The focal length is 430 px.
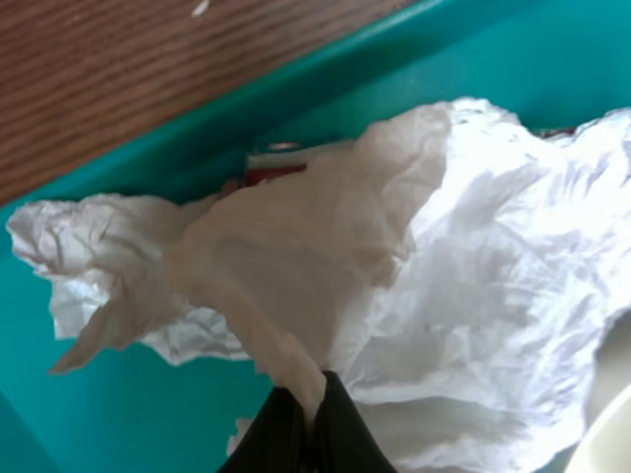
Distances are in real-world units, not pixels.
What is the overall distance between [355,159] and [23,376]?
159mm

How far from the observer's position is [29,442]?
173mm

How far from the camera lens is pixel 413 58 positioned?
0.435 ft

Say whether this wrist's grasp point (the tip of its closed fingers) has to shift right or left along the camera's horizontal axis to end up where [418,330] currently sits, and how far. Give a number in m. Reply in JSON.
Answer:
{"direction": "right", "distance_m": 0.029}

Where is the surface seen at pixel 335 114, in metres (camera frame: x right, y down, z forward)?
(0.007, -0.040, 0.139)

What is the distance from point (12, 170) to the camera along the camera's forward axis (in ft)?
0.485

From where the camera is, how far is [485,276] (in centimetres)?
10.5

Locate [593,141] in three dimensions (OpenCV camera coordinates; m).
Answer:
(0.065, -0.022, 0.100)

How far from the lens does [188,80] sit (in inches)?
5.47

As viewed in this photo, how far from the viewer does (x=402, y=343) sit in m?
0.111

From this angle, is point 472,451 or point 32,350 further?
point 32,350

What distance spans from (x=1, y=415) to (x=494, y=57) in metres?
0.225

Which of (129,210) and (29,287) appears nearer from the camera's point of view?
(129,210)

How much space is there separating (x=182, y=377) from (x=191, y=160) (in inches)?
3.37

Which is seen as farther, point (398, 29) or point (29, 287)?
point (29, 287)

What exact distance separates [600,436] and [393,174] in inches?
3.59

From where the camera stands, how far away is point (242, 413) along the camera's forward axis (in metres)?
0.170

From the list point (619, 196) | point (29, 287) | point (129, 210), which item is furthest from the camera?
point (29, 287)

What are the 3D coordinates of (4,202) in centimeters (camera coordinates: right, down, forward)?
(-11.2, -1.2, 15.1)

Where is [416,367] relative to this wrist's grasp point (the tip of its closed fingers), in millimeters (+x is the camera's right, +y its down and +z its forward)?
(28, 0, 16)

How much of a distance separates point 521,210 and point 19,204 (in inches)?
5.64

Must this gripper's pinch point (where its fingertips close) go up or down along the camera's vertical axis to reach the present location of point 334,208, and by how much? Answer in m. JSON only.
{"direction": "up", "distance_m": 0.041}

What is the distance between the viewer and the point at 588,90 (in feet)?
0.443

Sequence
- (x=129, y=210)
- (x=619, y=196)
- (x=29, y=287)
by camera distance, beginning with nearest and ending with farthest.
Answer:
1. (x=619, y=196)
2. (x=129, y=210)
3. (x=29, y=287)

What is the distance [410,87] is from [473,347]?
8.1 centimetres

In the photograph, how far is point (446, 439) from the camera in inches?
4.34

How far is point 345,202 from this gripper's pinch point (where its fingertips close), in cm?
4.3
